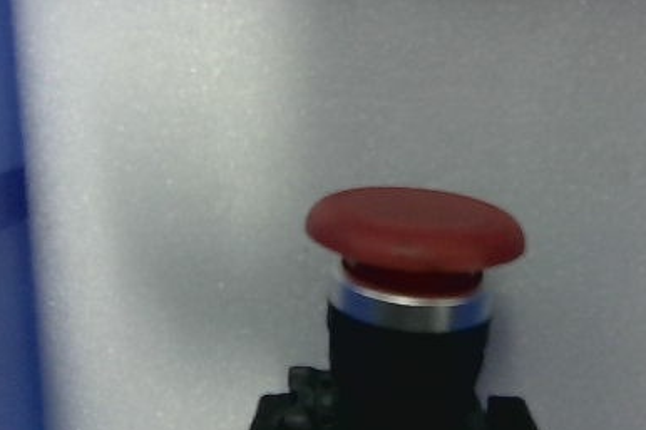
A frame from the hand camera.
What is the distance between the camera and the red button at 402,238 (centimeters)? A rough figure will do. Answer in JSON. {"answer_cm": 14}
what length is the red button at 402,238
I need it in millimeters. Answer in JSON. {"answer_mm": 40}
